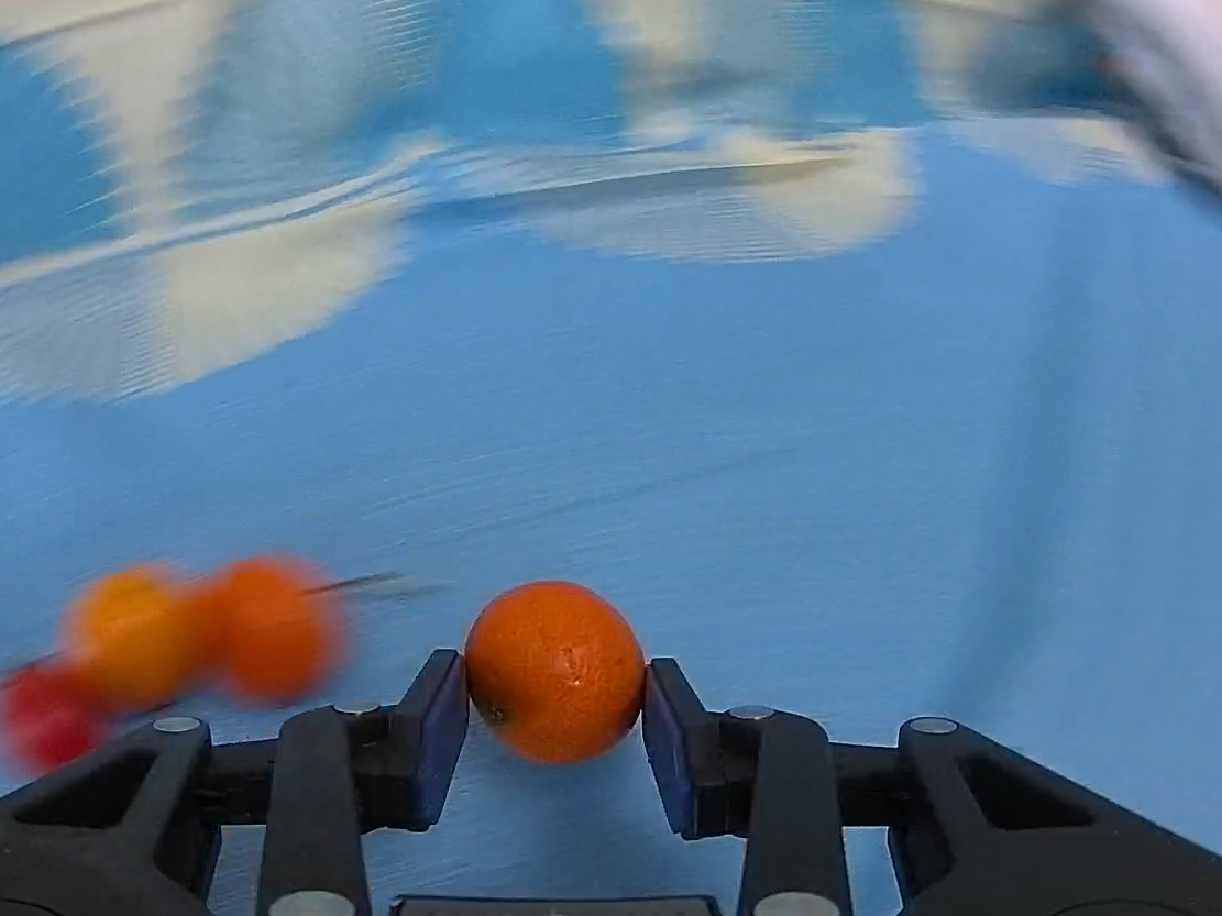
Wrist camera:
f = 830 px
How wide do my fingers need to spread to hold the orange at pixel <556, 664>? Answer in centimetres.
2.9 centimetres

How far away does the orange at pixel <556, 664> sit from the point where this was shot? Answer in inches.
5.2 inches

